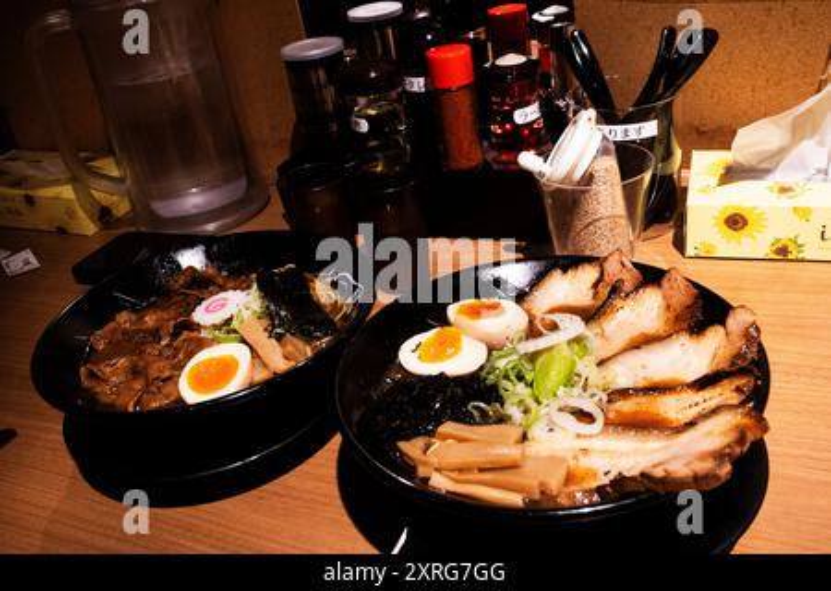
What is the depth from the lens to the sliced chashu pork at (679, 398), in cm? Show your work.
Edge pixels: (605, 416), (753, 391)
Real size parallel to the image plane ≈ 7.8 cm
Size in pixels = √((753 − 605)² + (416 − 391)²) = 150 px
Focal length ≈ 870 px
Distance from the camera = focal length × real size ÷ size in pixels = 870 × 7.8 ÷ 150 = 45.2 cm
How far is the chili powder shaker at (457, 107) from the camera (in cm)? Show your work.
Edge pixels: (446, 43), (463, 170)
Real size parallel to the image plane ≈ 9.8 cm
Size in pixels = √((463 − 446)² + (170 − 43)²) = 128 px
Distance from the camera = focal length × real size ÷ size in pixels = 870 × 9.8 ÷ 128 = 66.6 cm
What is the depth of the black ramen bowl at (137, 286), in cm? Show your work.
Edge pixels: (37, 390), (315, 244)
Real size parallel to the image plane ≈ 21.3 cm
Size in pixels = √((315 − 37)² + (390 − 244)²) = 314 px
Distance from the camera = focal length × real size ÷ size in pixels = 870 × 21.3 ÷ 314 = 59.0 cm
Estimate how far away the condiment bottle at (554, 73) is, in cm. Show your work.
Edge pixels: (554, 4), (549, 142)
Real size parallel to the image plane ≈ 10.9 cm
Size in pixels = √((554 − 549)² + (142 − 4)²) = 138 px
Distance from the camera = focal length × real size ÷ size in pixels = 870 × 10.9 ÷ 138 = 68.7 cm
